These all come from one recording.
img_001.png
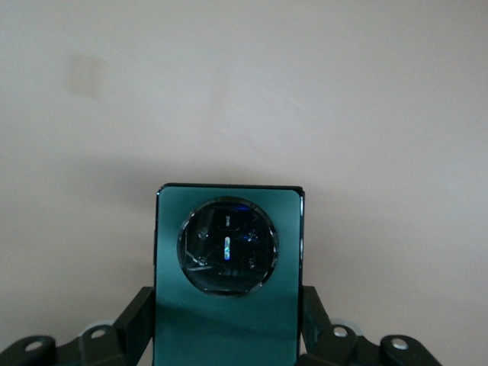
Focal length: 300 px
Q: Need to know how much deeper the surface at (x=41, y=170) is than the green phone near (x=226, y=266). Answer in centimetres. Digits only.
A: 8.6
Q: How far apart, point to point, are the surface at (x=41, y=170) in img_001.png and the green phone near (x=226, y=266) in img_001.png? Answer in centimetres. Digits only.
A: 17.5
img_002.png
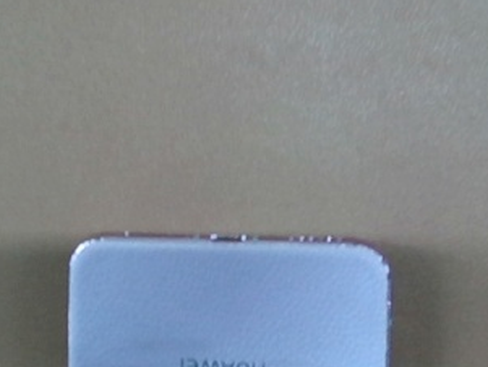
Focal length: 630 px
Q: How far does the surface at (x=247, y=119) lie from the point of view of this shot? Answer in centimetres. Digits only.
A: 15.7
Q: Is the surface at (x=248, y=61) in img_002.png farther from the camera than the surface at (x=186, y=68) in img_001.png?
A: no
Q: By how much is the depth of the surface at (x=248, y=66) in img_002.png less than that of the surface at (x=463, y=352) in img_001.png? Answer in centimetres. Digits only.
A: 9.3
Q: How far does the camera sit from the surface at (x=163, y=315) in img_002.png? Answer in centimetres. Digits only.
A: 14.3
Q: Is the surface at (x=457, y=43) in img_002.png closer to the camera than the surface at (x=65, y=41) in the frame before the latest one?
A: yes
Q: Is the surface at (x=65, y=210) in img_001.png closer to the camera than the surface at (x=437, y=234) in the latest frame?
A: no
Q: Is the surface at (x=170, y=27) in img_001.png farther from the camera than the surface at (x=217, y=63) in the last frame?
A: yes
